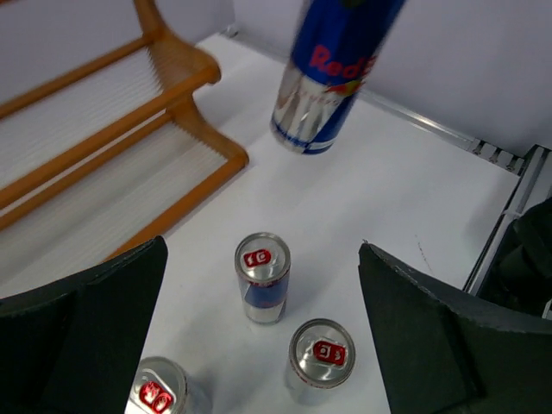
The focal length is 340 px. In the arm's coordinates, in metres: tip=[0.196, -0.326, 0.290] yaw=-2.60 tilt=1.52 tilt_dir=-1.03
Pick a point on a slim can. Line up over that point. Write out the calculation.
Slim can: at (321, 361)
Where the gripper would land: (259, 375)
Error right in the image ≈ 0.047 m
Error up in the image ≈ -0.014 m, ignoring height (the point only appears above the landing spot because of the viewpoint)
Image right, in the arm's axes = (cos(yaw), sin(yaw)) = (cos(-2.60), sin(-2.60)) = (-0.857, -0.516)
Image up, in the arm's axes = (-sin(yaw), cos(yaw)) = (0.516, -0.857)
Move = error right × image right + error up × image up = 0.047 × (-0.857, -0.516) + (-0.014) × (0.516, -0.857) = (-0.048, -0.012) m
Target = tip + move = (0.196, -0.326) + (-0.048, -0.012) = (0.148, -0.338) m
Length of the move = √((-0.048)² + (-0.012)²) = 0.049 m
Already lined up (within 0.02 m)? 0.049 ≥ 0.02, so no
